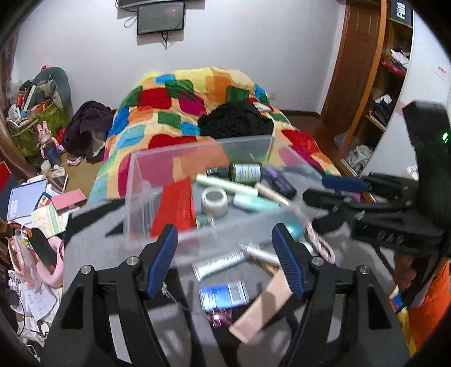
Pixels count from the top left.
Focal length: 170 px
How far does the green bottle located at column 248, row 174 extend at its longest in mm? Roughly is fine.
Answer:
96 mm.
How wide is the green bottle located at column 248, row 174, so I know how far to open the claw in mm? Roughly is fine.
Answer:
30 mm.
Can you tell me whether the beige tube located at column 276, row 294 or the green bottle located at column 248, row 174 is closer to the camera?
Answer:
The beige tube.
